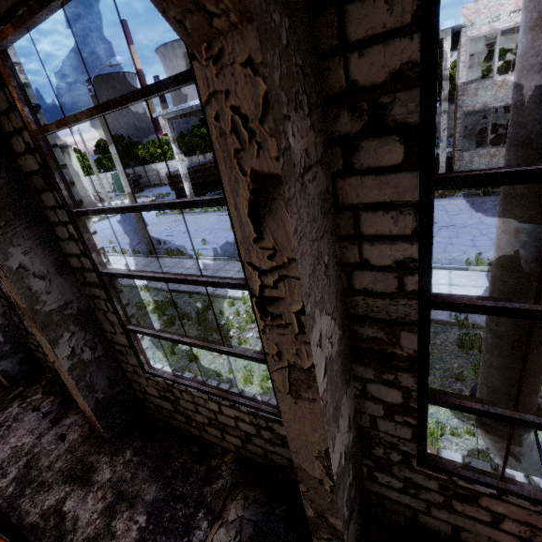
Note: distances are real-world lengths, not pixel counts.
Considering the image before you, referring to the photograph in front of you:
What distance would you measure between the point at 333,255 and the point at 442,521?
355 centimetres

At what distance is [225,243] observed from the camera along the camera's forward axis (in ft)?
55.8

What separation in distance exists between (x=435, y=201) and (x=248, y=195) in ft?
58.4

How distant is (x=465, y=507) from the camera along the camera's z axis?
3.29 meters

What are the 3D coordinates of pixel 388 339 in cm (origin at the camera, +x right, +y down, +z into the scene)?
(106, 62, 273)

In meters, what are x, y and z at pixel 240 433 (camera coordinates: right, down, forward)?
(-0.49, 2.59, 4.86)

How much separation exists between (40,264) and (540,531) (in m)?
6.76

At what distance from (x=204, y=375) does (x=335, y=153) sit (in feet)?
22.9

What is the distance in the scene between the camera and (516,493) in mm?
2923

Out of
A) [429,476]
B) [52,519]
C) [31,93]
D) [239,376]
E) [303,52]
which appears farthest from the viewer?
[239,376]

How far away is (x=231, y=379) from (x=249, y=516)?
3.56 metres

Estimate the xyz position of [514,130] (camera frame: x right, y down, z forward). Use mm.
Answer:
(2069, -1196, 2546)

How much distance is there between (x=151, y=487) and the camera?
5.06m

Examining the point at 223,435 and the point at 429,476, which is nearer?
the point at 429,476

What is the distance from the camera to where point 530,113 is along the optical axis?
2.38 metres

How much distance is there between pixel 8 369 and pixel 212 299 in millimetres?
6009

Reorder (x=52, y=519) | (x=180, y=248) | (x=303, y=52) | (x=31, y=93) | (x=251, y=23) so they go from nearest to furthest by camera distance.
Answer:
(x=251, y=23) < (x=303, y=52) < (x=31, y=93) < (x=52, y=519) < (x=180, y=248)

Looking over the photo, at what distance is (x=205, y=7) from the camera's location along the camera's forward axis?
4.17ft

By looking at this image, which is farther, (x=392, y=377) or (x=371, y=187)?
(x=392, y=377)

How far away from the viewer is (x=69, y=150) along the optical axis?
1302 inches

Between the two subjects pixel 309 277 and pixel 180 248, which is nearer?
pixel 309 277

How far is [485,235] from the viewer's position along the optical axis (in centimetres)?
1177

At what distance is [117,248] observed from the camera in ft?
67.5
